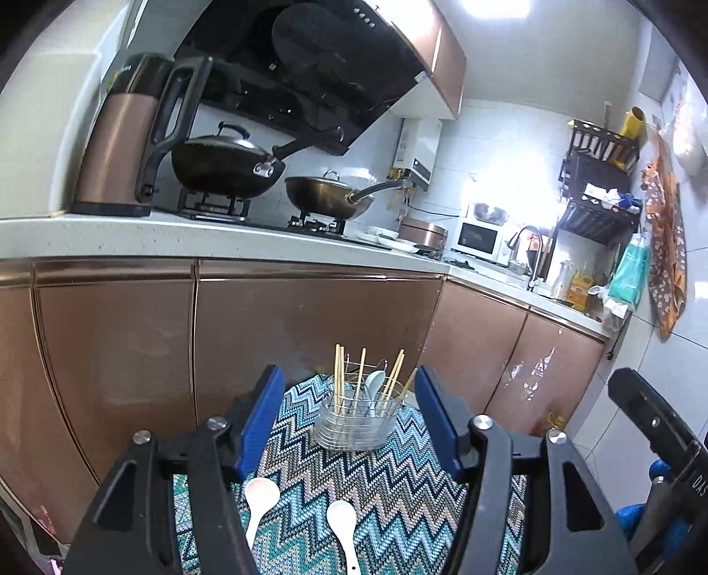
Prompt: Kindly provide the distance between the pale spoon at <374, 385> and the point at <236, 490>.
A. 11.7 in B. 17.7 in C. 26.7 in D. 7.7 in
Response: A

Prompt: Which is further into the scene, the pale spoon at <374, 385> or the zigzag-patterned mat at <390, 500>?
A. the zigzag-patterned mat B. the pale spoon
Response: B

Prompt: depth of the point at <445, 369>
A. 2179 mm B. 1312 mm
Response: B

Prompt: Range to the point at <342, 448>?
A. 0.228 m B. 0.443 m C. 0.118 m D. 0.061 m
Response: B

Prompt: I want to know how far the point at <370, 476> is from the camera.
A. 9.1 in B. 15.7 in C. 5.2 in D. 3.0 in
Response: B

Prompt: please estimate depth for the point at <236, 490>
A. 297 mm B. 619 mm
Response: A

